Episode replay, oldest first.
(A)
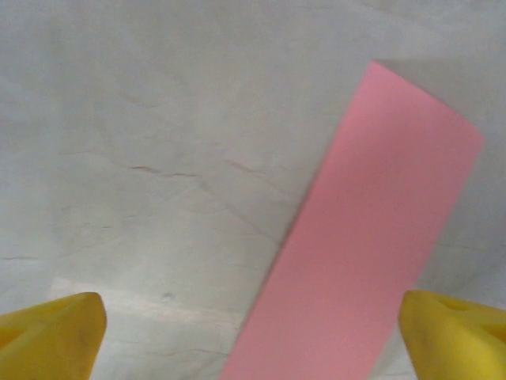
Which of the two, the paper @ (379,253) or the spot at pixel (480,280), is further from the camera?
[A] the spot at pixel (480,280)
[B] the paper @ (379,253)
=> A
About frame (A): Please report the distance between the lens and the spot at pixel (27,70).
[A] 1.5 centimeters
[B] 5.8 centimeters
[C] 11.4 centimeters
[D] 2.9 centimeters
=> C
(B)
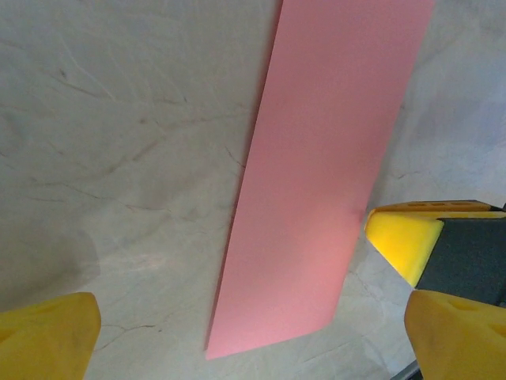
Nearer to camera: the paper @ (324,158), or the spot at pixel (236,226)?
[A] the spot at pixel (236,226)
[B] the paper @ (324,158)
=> A
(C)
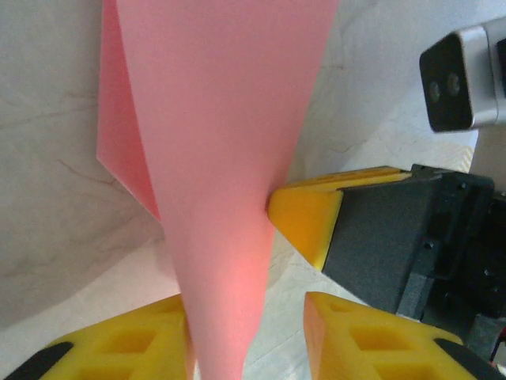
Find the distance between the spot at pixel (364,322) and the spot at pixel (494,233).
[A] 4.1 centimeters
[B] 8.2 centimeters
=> B
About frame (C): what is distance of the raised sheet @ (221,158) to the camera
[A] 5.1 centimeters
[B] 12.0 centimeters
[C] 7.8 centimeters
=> B
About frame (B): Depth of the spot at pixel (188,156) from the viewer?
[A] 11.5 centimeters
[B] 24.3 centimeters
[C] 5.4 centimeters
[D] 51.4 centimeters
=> A
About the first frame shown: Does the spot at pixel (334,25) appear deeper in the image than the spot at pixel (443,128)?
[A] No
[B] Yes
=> A
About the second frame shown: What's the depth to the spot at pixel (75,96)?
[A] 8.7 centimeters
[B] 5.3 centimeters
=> A
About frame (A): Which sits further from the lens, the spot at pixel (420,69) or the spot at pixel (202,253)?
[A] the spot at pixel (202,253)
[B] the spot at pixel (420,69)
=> B
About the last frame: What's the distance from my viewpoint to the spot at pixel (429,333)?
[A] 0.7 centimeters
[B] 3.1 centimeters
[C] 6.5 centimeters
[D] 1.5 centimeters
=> C
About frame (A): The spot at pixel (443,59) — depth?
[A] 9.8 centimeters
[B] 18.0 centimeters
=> B
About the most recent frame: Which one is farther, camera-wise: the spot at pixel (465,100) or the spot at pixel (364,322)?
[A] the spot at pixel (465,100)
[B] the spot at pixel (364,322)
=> A
